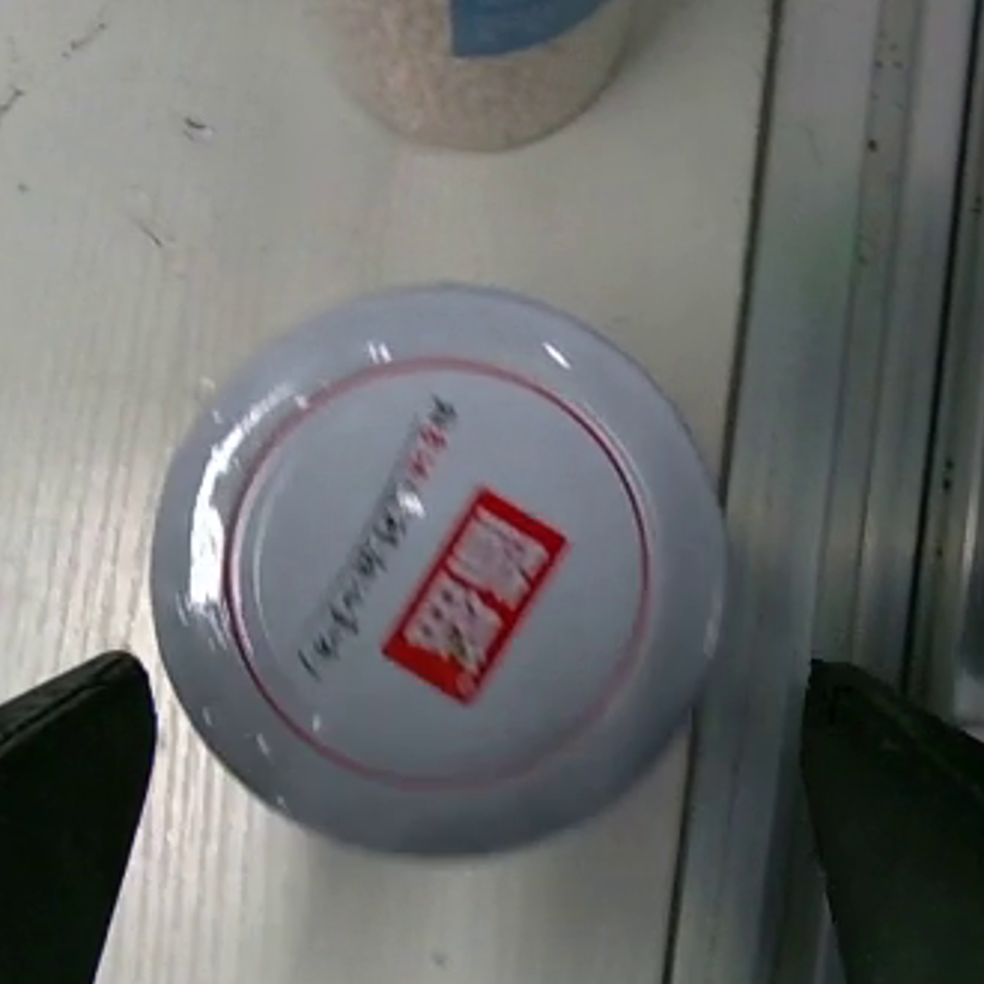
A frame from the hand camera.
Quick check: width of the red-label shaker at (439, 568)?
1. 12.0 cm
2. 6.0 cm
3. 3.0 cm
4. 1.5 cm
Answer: 2
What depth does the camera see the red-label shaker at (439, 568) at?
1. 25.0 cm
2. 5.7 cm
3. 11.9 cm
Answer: 3
